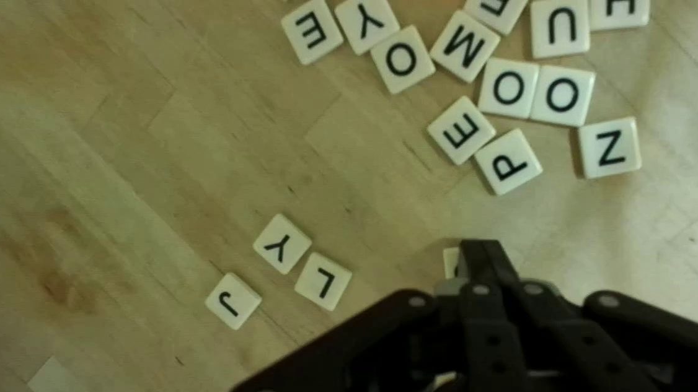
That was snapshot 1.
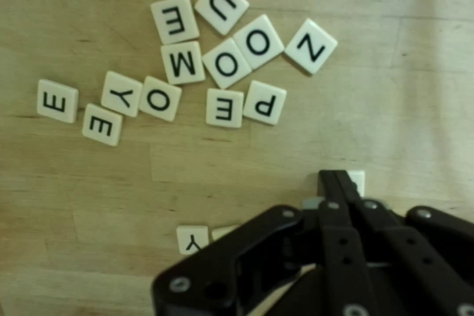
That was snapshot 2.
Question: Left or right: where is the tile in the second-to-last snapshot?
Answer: right

